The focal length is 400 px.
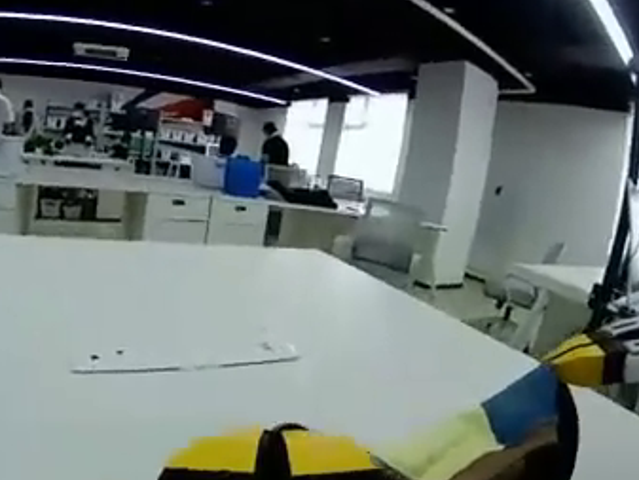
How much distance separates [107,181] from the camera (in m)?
2.216

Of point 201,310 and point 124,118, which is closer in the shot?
point 201,310

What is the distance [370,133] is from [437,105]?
1.493 m

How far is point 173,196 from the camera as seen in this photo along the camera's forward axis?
2241 mm

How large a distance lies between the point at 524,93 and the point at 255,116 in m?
3.799

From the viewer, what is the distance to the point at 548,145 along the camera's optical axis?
4.179 metres

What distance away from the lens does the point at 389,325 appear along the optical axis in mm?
700

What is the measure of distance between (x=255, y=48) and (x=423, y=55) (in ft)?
7.121

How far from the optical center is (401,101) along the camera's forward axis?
5.309m

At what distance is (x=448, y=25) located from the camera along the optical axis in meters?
3.450

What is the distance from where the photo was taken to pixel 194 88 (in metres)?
5.459

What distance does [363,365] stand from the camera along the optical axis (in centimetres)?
53.1

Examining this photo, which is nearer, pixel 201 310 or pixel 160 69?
pixel 201 310

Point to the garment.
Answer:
(499,456)

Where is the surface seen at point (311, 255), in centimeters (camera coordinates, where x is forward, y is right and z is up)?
(113.9, -2.1, -4.3)

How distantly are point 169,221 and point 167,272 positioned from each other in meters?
1.636

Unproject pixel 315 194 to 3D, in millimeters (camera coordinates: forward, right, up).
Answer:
(2928, -25, 333)
